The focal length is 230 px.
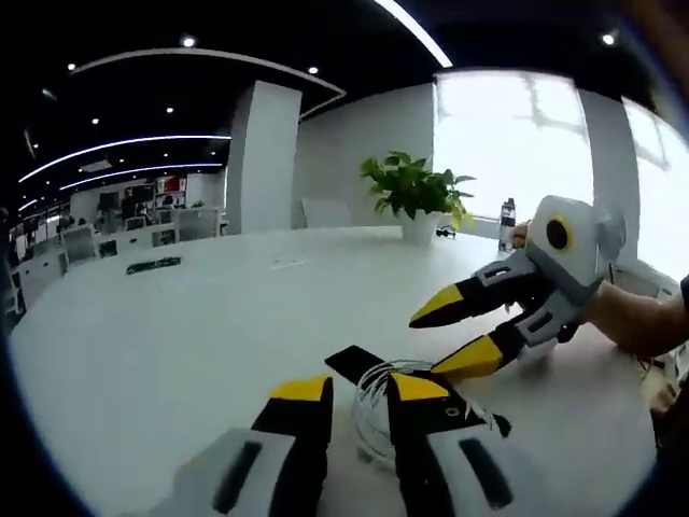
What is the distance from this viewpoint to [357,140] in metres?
2.744

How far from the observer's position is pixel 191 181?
444.8 cm

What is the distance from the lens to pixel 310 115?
10.774ft

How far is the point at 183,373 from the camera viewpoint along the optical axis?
0.125 m

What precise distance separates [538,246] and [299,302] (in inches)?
10.41

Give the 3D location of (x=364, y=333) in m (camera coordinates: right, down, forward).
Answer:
(0.009, 0.058, 0.214)

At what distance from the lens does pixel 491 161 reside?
175.9 cm

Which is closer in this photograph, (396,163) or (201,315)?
(201,315)

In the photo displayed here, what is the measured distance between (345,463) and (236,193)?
2868mm

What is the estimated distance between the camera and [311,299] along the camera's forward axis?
0.937ft

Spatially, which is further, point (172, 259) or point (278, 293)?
point (172, 259)

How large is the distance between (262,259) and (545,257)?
49.8 centimetres

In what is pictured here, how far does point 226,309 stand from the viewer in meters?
0.236

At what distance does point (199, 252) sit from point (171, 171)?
6403mm

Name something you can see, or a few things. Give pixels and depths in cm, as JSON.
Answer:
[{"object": "potted plant", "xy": [415, 189], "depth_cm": 73.1}, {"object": "bottle", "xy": [506, 209], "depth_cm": 82.4}, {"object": "black Velcro strap", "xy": [349, 360], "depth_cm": 16.9}, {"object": "white table", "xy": [194, 345], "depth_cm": 16.1}]

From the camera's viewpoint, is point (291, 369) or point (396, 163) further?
point (396, 163)

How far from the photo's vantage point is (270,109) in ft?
6.966

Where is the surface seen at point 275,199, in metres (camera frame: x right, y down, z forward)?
(-0.988, -0.910, 2.590)
